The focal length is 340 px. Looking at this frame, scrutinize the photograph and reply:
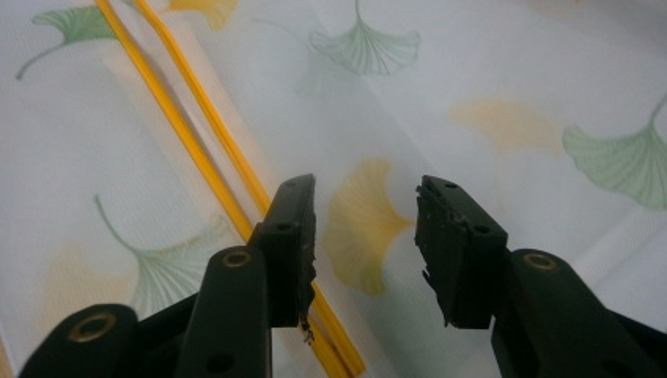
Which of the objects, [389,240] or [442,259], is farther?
[389,240]

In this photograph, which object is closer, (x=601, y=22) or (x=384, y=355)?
(x=384, y=355)

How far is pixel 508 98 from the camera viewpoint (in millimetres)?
171

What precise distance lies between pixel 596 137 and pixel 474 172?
0.067 metres

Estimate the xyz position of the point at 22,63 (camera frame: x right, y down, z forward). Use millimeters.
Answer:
(-149, -60, 163)

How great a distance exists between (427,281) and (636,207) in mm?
105

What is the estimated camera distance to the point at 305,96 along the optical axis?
16.4cm

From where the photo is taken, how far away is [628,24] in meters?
0.195

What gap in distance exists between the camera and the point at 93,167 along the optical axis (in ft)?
0.482

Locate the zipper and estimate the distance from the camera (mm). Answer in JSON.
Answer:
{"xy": [189, 137], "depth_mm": 153}

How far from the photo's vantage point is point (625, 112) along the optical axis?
171 millimetres

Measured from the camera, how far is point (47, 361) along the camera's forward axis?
0.164 feet

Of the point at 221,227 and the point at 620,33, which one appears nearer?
the point at 221,227

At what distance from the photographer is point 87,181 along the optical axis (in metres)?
0.144

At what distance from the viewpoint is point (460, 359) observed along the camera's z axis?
0.129 m

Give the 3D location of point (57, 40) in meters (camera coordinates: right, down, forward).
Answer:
(-0.137, -0.074, 0.169)

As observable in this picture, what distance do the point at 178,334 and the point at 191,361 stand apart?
0.067 feet
